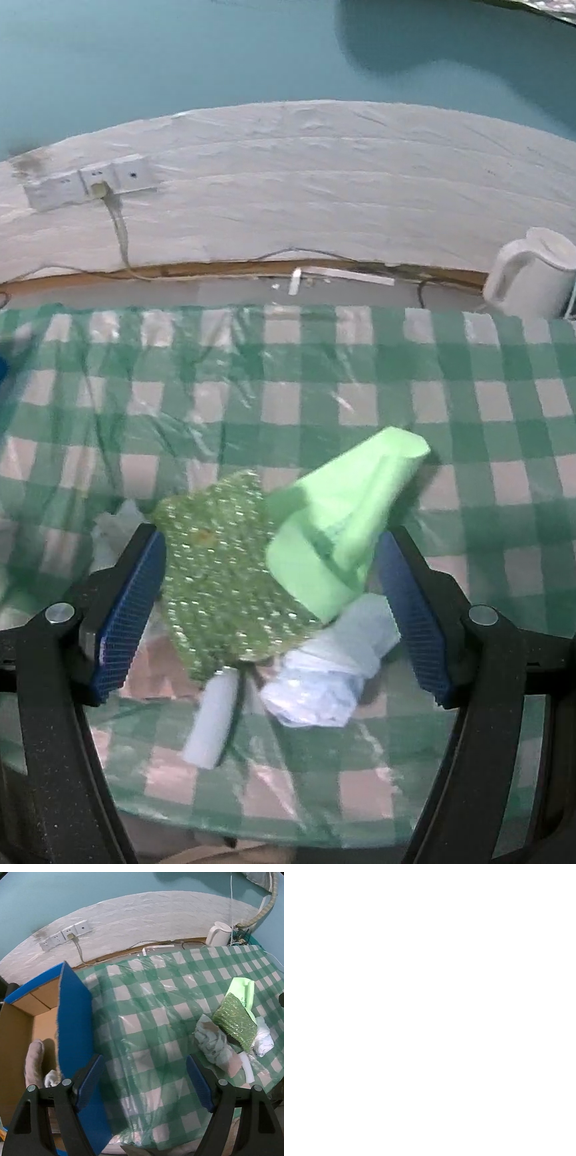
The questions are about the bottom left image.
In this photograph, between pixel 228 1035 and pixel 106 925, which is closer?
pixel 228 1035

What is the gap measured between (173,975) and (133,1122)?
31.0cm

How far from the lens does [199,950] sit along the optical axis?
0.31 meters

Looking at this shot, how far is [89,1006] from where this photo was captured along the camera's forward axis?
263 mm

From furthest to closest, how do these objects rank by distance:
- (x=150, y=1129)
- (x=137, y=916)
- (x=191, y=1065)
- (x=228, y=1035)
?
(x=137, y=916) → (x=228, y=1035) → (x=150, y=1129) → (x=191, y=1065)

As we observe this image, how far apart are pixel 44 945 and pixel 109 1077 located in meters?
0.85

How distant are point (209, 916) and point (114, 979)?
0.87 m

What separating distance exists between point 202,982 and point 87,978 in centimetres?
27.5

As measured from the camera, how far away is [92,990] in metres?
0.29

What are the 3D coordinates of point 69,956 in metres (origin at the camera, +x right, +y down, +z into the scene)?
(-0.479, -0.384, 0.743)

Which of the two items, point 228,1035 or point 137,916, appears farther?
point 137,916

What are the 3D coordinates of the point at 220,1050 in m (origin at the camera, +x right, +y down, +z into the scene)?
(0.128, 0.058, 0.186)

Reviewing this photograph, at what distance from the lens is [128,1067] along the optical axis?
0.681ft

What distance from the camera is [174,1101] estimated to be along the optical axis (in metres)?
0.18

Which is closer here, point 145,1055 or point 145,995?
point 145,1055

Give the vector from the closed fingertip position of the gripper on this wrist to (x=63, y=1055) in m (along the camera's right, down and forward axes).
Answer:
(-0.093, 0.006, 0.001)

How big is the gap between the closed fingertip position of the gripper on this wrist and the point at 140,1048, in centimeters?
9.5

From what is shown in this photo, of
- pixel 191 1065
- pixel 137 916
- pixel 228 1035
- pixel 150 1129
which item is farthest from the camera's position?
pixel 137 916

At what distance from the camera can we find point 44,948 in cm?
60.3

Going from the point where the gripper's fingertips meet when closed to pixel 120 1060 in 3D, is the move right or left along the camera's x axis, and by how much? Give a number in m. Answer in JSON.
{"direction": "left", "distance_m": 0.038}

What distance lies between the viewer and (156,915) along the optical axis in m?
0.63

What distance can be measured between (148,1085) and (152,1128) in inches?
3.07

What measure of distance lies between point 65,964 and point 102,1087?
0.22 m

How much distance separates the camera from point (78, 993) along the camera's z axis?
0.22 meters

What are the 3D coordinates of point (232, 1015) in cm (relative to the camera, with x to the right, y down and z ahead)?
(15.8, 0.1, 19.7)

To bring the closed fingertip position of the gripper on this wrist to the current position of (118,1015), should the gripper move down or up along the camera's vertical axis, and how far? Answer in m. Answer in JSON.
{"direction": "up", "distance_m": 0.038}

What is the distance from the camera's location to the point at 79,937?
64.4cm
